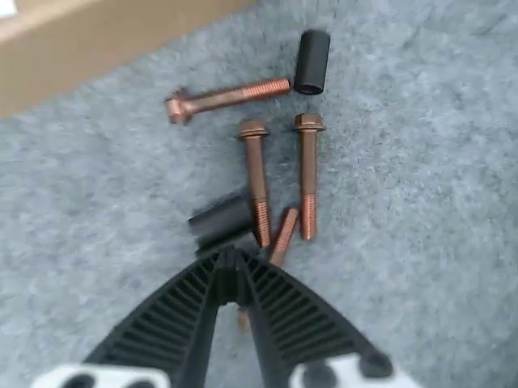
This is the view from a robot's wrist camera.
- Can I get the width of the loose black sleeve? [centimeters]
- 2 cm
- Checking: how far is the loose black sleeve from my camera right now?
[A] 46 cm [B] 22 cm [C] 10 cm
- B
